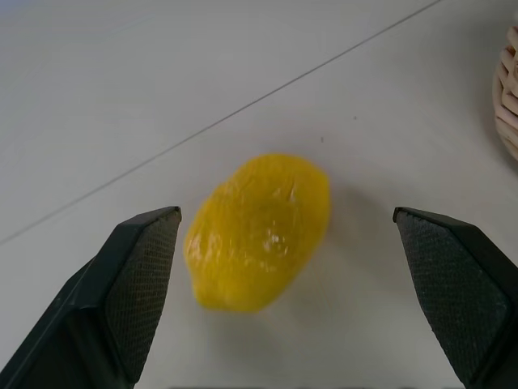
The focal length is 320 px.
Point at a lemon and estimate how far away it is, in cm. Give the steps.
Position in the image: (260, 230)
Edges: (199, 303), (310, 163)
Apparent size = sqrt((310 - 199)^2 + (303 - 163)^2) = 179 px
Physical size ≈ 7.2 cm
Distance from the camera = focal length * physical size / apparent size = 320 * 7.2 / 179 = 12.9 cm
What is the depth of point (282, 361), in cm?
12.2
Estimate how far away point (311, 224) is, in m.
0.124
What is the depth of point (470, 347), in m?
0.066
